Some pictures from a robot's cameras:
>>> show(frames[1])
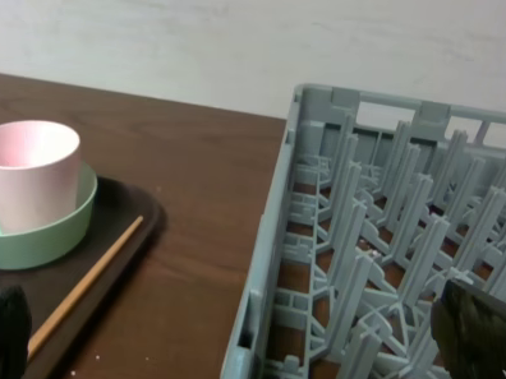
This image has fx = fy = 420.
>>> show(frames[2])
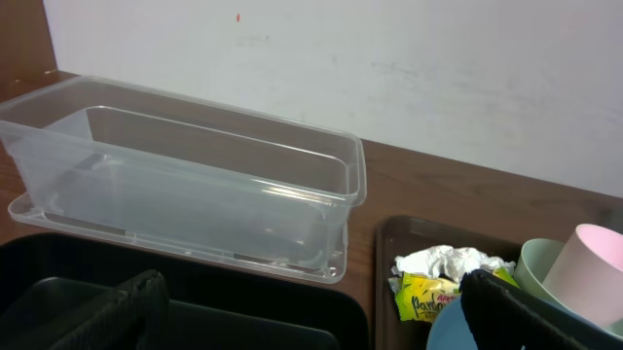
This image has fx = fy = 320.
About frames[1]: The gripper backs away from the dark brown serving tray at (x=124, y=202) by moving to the right.
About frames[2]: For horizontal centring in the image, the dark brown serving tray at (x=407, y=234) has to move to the left.
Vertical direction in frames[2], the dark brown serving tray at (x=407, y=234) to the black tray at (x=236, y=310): down.
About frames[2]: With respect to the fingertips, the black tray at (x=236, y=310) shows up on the left side of the frame.
